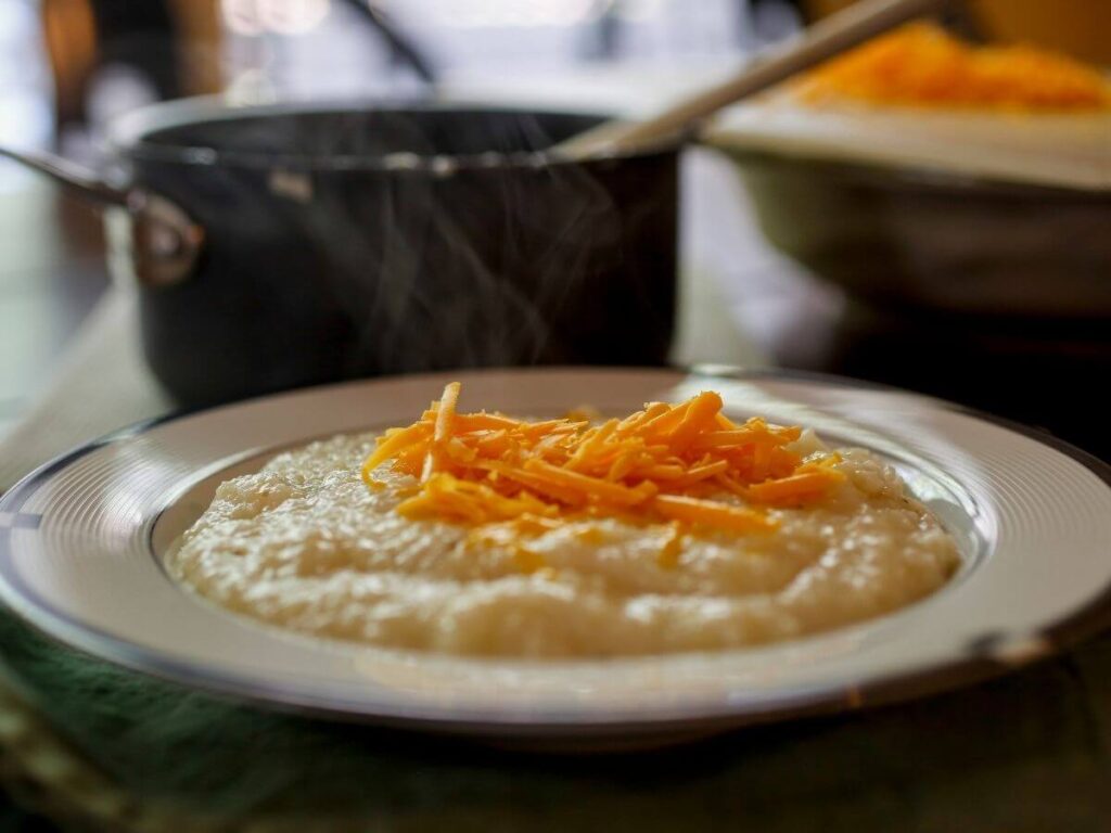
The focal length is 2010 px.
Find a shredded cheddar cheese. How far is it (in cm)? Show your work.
Position in the image: (599, 472)
Edges: (362, 469), (842, 475)
Size in the image = √((842 − 362)² + (475 − 469)²) = 480 px
True size ≈ 10.2 cm
Distance = focal length × true size / size in the image = 2010 × 10.2 / 480 = 42.7 cm
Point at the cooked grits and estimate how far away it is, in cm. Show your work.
Position in the image: (562, 579)
Edges: (174, 556), (952, 573)
Size in the image = √((952 − 174)² + (573 − 556)²) = 778 px
True size ≈ 15.5 cm
Distance = focal length × true size / size in the image = 2010 × 15.5 / 778 = 40.0 cm
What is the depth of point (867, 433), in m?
0.480
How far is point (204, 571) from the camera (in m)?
0.407
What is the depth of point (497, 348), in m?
0.551
